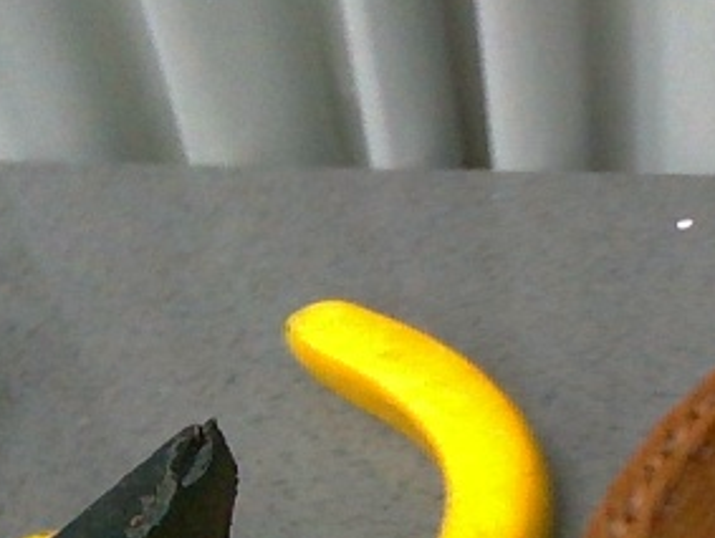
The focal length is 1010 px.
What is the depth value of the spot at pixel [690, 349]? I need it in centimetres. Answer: ~42.6 centimetres.
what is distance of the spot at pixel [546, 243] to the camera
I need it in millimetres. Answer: ~513 millimetres.
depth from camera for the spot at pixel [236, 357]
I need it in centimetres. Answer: ~48.3 centimetres.
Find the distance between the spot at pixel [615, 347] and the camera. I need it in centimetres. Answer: ~43.6 centimetres.
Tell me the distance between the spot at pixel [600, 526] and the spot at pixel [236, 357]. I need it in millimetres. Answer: ~238 millimetres.
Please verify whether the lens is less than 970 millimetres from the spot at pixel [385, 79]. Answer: Yep.
